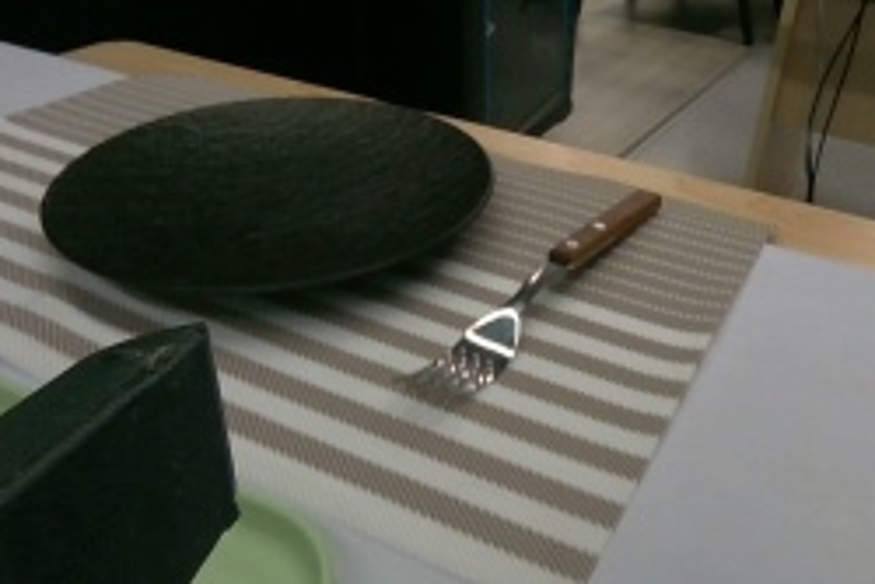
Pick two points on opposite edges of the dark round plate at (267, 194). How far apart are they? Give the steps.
Real size ≈ 20.3 cm
Edge pixels: (47, 194), (488, 194)
Size in the image = 488 - 47 = 441 px
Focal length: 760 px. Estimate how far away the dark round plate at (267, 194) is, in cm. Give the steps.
Depth = focal length × real size / size in the image = 760 × 20.3 / 441 = 35.0 cm
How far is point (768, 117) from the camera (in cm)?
145.6
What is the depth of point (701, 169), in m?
2.06
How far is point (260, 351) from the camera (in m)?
0.30
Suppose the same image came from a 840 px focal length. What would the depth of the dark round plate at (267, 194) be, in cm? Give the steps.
Depth = focal length × real size / size in the image = 840 × 20.3 / 441 = 38.7 cm
